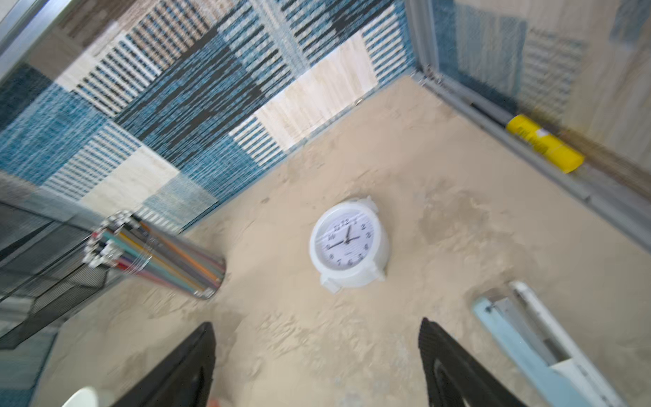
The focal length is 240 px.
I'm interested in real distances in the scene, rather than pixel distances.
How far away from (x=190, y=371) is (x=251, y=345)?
0.32 metres

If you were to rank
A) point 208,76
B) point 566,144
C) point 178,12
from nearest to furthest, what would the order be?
point 566,144 → point 178,12 → point 208,76

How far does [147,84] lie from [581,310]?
636 millimetres

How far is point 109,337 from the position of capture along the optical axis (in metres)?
0.53

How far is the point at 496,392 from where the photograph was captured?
0.06 meters

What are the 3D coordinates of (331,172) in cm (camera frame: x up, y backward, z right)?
(5.5, -45.6, 1.1)

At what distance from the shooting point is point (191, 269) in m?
0.40

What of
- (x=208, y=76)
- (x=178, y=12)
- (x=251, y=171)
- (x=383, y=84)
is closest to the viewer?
(x=178, y=12)

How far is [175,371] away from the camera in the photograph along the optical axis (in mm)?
69

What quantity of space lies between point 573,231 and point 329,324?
28.3 centimetres

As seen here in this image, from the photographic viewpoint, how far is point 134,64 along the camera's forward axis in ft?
1.25

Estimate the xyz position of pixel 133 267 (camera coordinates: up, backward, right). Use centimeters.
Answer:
(-8.6, -33.3, -27.8)

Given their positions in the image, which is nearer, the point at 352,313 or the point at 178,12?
the point at 352,313

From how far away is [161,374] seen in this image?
67 millimetres

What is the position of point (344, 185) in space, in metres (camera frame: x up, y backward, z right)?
(0.031, -0.425, 0.033)

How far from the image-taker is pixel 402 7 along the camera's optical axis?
1.462ft

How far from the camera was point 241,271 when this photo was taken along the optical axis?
436mm

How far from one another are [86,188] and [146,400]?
0.63 m

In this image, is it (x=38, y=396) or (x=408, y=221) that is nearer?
(x=408, y=221)

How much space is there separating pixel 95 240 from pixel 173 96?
25.9 centimetres

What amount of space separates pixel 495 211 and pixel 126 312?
751mm

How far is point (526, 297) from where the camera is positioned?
0.22m
